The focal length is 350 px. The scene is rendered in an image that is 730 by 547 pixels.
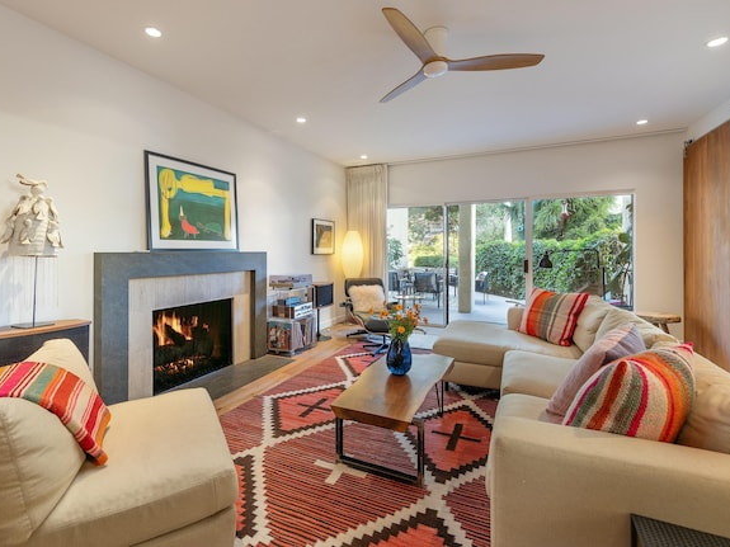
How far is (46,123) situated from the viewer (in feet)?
7.65

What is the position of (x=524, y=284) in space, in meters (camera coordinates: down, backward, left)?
(0.18, -5.55, -2.45)

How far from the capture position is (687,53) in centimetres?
286

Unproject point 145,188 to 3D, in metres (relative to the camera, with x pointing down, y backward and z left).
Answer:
(-0.73, -2.97, 1.88)

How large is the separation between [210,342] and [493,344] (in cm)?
290

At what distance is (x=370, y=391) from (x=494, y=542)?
1.06m

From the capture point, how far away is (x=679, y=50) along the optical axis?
2801mm

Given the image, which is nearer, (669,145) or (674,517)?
(674,517)

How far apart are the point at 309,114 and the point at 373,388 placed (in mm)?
3113

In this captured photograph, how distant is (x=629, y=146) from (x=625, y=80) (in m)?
1.95

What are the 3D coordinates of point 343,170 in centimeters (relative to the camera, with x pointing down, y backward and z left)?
(-184, -633, 40)

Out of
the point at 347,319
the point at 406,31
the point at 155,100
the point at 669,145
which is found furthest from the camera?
the point at 347,319

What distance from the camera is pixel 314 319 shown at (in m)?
4.79

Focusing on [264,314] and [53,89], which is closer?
[53,89]

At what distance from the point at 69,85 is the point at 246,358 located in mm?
2977

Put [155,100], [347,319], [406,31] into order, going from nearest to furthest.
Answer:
[406,31]
[155,100]
[347,319]

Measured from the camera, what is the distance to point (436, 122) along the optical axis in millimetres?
4220

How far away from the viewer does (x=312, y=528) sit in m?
1.62

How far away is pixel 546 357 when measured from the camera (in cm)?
273

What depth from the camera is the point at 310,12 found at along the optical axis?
2.28 meters

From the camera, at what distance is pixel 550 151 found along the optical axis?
522 centimetres

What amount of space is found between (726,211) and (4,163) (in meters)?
6.03

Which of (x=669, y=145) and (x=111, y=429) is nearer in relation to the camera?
(x=111, y=429)
